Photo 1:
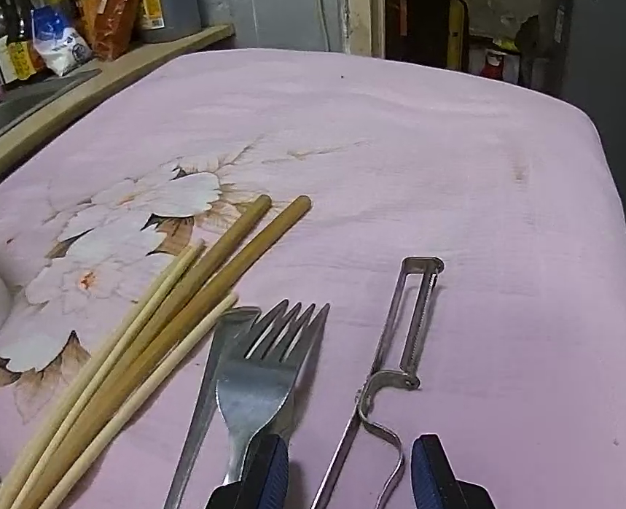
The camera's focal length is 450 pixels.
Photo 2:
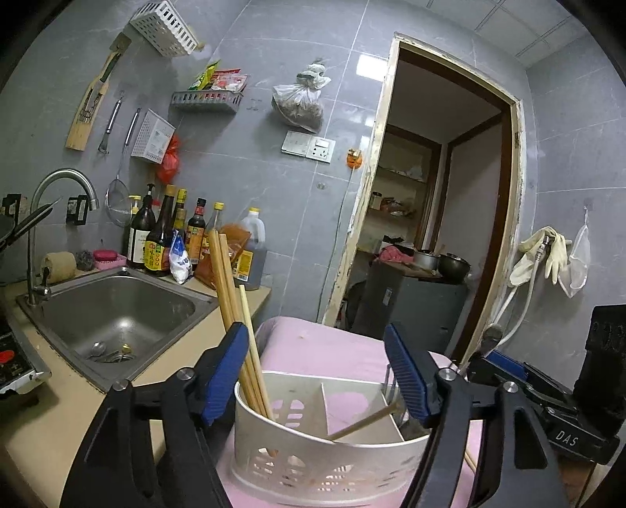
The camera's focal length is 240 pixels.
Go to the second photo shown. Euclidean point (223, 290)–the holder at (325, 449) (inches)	5.0
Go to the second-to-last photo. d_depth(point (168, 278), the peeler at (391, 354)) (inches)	1.9
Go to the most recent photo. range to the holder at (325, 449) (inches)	4.7
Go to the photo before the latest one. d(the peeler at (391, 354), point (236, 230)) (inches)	4.3
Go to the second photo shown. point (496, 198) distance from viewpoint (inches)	43.1
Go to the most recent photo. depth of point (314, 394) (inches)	7.4
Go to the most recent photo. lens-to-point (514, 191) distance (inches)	30.9
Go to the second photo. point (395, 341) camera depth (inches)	4.0
